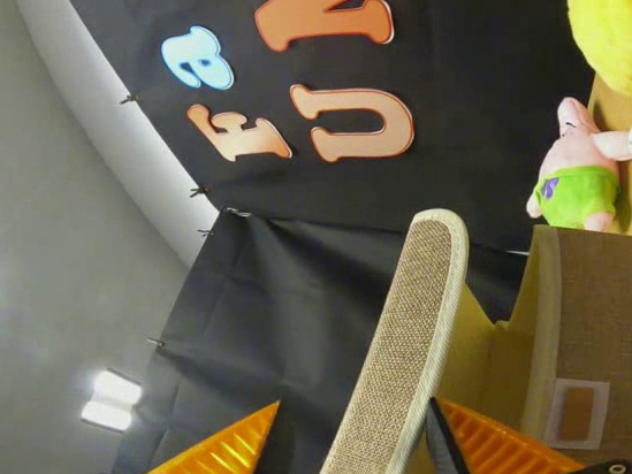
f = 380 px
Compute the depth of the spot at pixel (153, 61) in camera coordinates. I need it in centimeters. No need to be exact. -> Around 93 centimeters
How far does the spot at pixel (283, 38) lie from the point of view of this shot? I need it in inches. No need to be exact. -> Around 29 inches
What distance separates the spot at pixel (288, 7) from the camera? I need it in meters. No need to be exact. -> Around 0.65 meters
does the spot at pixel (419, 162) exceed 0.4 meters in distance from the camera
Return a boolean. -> True
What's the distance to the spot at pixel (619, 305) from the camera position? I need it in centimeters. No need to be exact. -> Around 15 centimeters
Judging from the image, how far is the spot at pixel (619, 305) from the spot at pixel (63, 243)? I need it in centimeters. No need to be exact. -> Around 200 centimeters
